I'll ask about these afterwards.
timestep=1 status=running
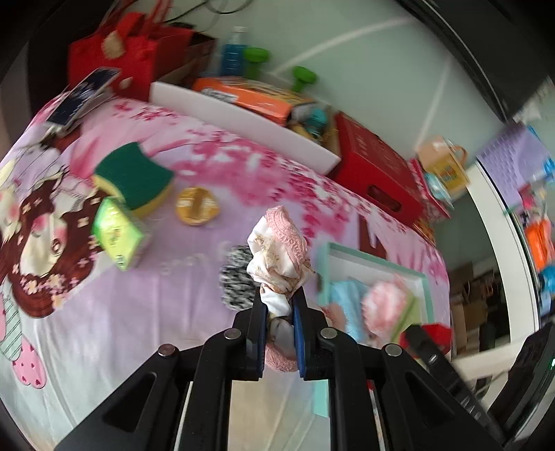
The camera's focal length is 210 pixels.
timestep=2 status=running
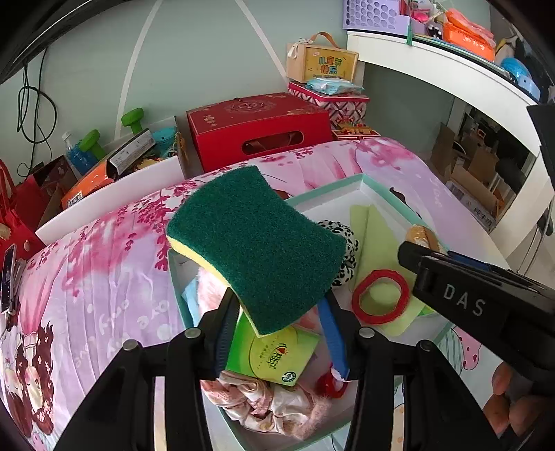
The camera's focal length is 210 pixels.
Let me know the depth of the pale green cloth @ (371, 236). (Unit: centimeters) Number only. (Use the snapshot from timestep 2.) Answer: 24
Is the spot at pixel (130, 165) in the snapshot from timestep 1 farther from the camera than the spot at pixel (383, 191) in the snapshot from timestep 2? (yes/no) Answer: no
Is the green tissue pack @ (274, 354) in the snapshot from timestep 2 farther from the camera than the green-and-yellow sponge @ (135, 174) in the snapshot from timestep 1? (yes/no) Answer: no
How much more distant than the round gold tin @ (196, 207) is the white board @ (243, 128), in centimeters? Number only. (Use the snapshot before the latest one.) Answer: 13
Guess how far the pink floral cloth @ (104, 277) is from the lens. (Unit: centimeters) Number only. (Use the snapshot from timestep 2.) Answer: 22
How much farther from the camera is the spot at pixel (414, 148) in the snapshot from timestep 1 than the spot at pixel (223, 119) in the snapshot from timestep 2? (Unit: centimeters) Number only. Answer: 21
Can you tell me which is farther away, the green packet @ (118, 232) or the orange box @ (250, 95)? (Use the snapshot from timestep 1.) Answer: orange box
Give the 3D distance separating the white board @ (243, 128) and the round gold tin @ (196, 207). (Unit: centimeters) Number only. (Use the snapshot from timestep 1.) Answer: 21
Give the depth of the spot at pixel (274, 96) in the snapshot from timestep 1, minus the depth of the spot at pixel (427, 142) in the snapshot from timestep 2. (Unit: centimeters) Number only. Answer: -79
